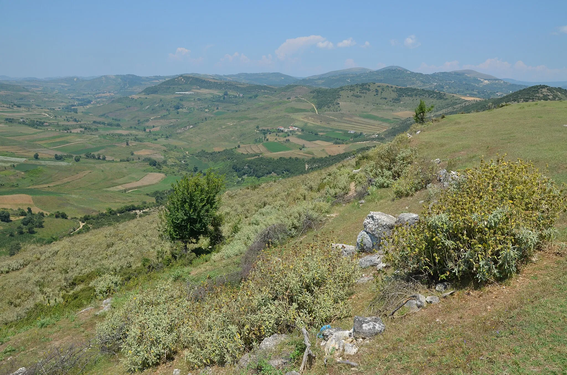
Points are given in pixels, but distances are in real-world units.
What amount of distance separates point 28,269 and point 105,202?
208 ft

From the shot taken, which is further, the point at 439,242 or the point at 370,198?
the point at 370,198

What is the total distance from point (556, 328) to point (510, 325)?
573 millimetres

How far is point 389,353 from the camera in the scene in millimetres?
5262

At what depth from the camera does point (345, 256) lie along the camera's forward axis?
8711mm

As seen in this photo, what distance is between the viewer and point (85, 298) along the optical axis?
45.6 ft

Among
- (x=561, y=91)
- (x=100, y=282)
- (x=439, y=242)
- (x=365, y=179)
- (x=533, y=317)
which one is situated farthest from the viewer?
(x=561, y=91)

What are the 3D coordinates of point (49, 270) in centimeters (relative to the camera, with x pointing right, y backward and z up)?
(-1601, -2038, -572)

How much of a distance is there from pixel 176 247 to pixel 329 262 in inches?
515

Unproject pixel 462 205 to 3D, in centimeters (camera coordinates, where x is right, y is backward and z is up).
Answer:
(377, -627, -39)

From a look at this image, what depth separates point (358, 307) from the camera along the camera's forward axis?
7.44 m

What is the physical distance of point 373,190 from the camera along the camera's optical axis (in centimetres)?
1786

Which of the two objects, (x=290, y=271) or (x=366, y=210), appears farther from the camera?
(x=366, y=210)

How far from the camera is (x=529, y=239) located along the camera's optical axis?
5.89 meters

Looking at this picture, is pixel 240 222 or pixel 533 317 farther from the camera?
pixel 240 222

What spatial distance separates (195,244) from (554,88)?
102 metres

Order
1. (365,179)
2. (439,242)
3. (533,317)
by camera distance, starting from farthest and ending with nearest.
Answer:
(365,179) > (439,242) > (533,317)

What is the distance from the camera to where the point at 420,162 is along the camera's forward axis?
60.4 feet

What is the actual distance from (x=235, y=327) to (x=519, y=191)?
7.06m

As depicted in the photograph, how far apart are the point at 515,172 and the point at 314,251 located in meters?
5.30

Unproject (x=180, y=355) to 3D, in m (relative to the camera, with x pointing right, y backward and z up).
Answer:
(-2.82, -8.16, -4.62)

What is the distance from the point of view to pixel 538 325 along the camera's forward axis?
4.77m

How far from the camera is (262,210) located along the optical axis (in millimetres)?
22078
